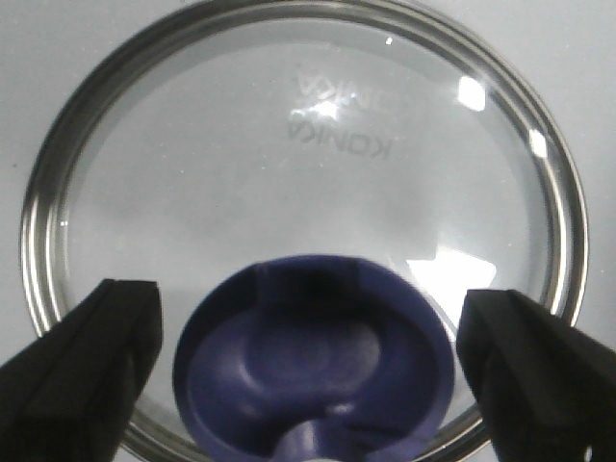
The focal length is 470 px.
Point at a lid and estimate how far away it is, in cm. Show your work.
Pixel: (260, 130)
Endpoints: (28, 297), (540, 103)
Size in pixels = sqrt((540 - 28)^2 + (297 - 103)^2) = 548 px
Actual size ≈ 17.4 cm
Depth = focal length * actual size / size in pixels = 470 * 17.4 / 548 = 14.9 cm
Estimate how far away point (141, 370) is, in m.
0.093
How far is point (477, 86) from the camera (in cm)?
14.5
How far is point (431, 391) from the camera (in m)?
0.106
